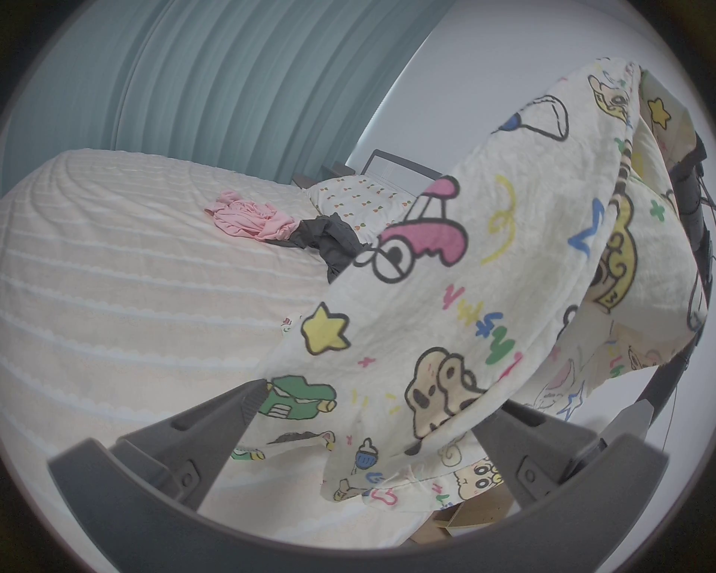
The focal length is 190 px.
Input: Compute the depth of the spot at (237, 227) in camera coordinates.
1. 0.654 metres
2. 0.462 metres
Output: 2
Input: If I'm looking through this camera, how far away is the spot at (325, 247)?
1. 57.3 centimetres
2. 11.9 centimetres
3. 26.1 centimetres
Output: 1
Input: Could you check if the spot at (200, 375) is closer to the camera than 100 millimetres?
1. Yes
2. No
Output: 2
